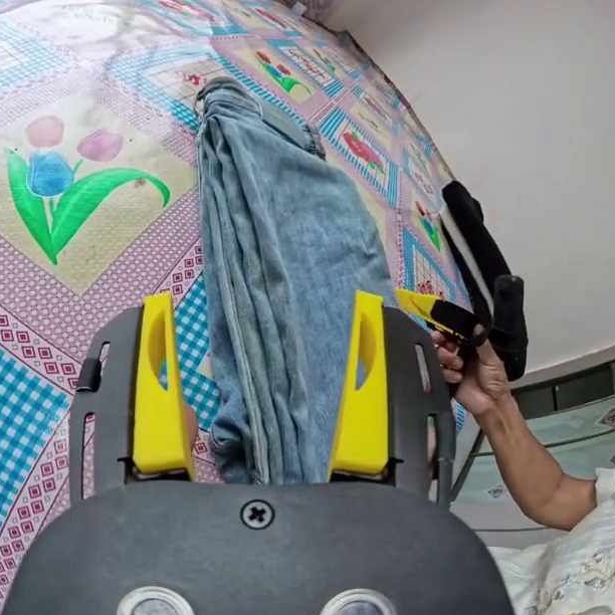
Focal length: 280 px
distance camera the spot at pixel (45, 311)
[1] 271 millimeters [2] 1113 millimeters [3] 134 millimeters [4] 549 millimeters
Answer:
3
Where along the depth axis is the spot at pixel (453, 163), counting from the camera?
[1] 300 millimeters [2] 148 millimeters [3] 608 millimeters [4] 1231 millimeters
Answer:
4
Taking 270 millimeters as the threshold, is the spot at pixel (399, 283) beyond it from the camera?
[1] No [2] Yes
Answer:
2
Please report the distance between the lens and the spot at pixel (455, 82).
[1] 1079 millimeters [2] 2165 millimeters
Answer:
1
